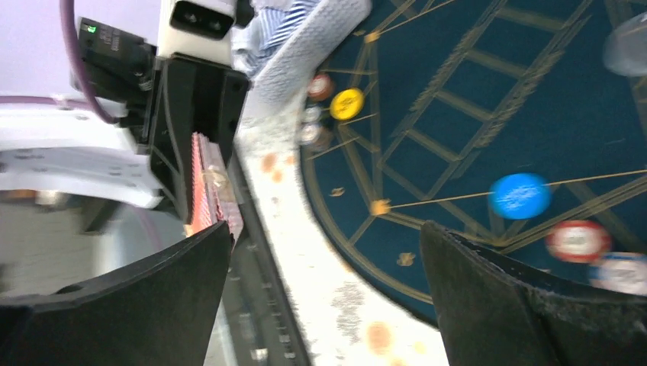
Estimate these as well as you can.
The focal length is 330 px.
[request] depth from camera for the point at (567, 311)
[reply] approximately 5.7 centimeters
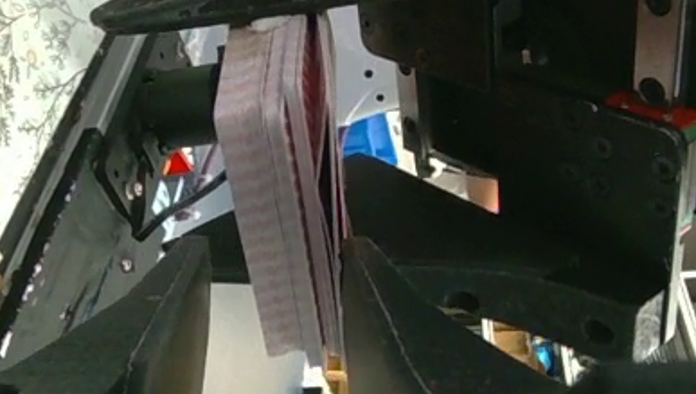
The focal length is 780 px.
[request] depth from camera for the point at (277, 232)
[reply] approximately 15.0 centimeters
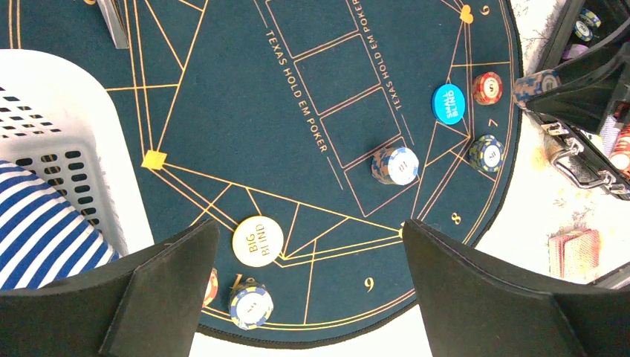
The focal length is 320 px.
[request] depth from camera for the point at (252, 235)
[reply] approximately 31.4 centimeters
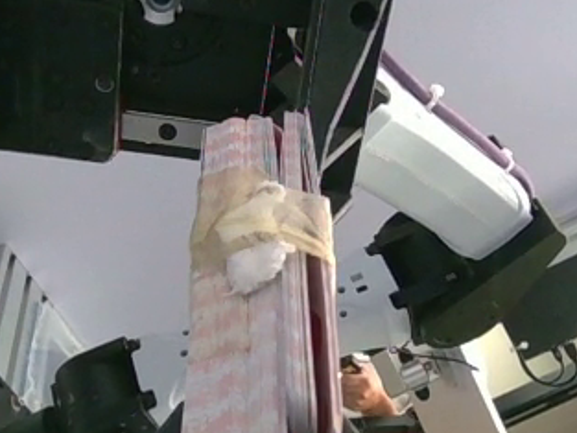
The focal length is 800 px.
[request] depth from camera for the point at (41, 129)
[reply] approximately 25.5 centimeters
